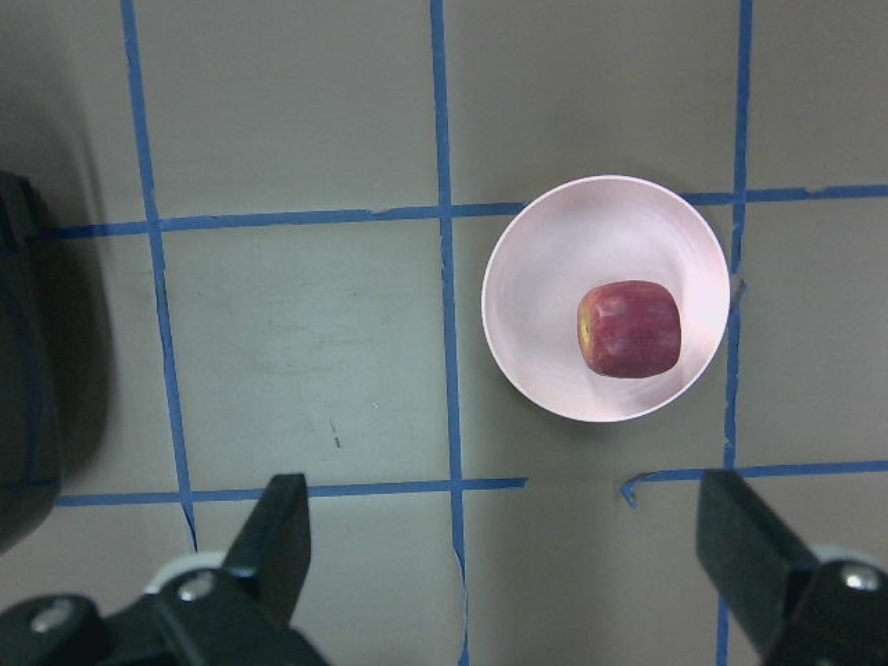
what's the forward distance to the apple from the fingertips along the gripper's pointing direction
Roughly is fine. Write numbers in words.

twelve inches

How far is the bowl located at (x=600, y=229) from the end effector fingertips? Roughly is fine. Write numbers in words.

sixteen inches

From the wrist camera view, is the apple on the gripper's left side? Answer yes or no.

no

